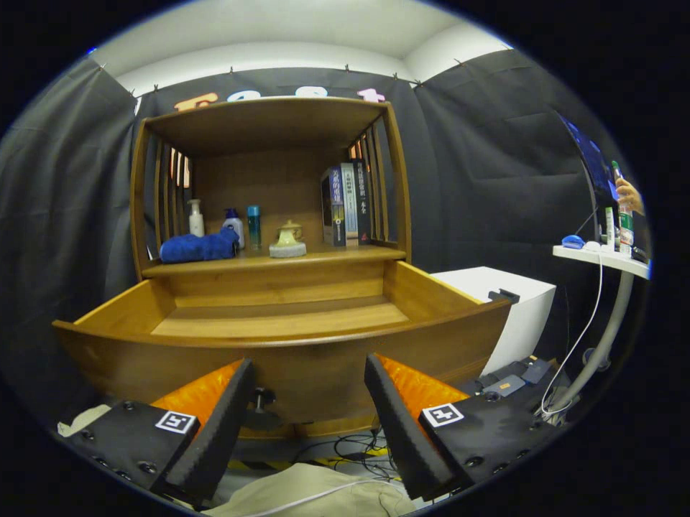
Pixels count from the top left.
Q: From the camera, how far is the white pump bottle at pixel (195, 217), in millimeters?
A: Roughly 584 mm from the viewpoint.
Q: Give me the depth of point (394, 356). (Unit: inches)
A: That's 6.3 in.
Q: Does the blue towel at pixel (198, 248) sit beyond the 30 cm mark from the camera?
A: Yes.
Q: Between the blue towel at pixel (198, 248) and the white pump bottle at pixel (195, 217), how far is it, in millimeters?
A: The distance is about 240 mm.
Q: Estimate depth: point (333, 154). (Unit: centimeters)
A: Estimated at 74.7 cm.
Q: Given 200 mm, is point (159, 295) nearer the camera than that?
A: No.
